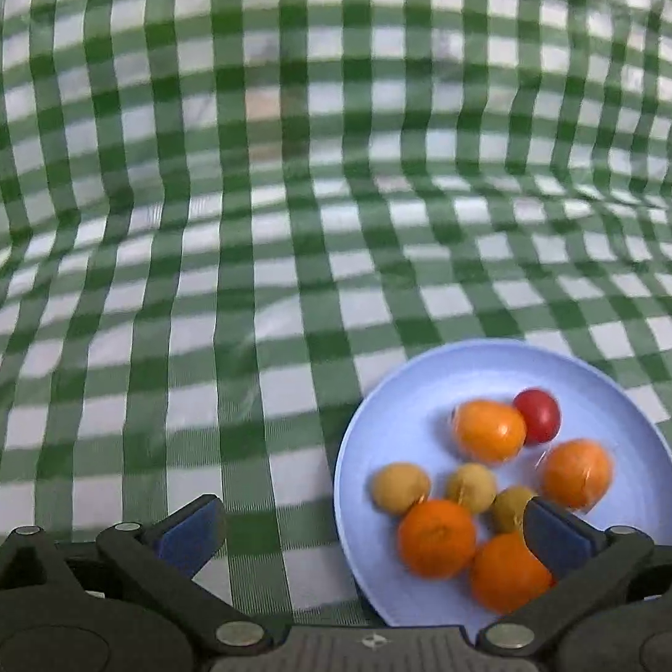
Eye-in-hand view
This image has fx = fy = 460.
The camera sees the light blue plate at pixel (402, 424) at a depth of 25.8 cm.
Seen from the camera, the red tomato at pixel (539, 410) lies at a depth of 24.7 cm.
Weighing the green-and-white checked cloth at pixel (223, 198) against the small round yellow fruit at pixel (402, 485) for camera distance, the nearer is the small round yellow fruit.
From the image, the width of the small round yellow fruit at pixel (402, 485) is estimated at 3.0 cm.
